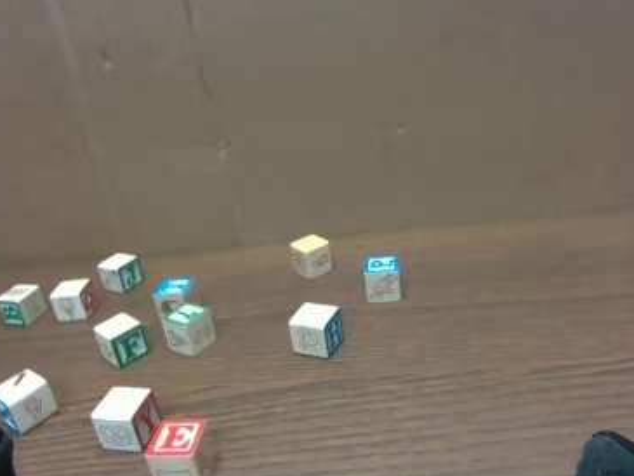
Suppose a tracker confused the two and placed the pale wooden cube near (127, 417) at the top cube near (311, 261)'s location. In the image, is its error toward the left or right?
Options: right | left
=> right
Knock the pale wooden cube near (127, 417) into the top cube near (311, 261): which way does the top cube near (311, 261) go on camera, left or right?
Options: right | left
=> right
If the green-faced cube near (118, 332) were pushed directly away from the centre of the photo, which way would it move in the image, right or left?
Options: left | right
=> left
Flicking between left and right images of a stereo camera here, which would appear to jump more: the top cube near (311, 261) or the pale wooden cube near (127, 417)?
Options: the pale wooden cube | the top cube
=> the pale wooden cube
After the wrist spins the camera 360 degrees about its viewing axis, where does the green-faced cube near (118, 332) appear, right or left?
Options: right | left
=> left
